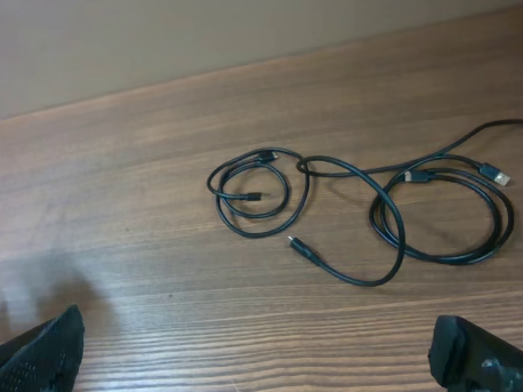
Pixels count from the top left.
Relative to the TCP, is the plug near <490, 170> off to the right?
Yep.
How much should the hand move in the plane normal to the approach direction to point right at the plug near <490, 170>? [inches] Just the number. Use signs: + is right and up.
10.5, -3.2
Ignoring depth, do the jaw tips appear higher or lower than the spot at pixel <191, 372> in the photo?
Higher.
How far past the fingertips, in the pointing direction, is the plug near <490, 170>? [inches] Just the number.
13.3
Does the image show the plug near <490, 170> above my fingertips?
Yep.
